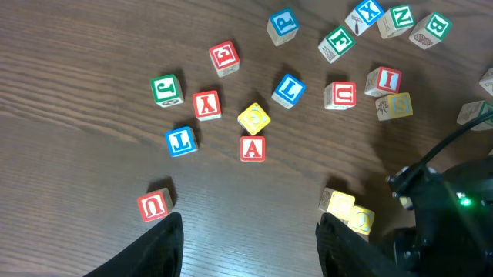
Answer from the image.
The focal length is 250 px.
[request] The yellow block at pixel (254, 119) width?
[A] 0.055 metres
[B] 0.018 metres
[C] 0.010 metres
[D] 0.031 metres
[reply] D
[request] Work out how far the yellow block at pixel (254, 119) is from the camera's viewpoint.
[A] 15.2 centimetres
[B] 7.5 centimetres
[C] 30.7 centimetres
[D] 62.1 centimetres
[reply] C
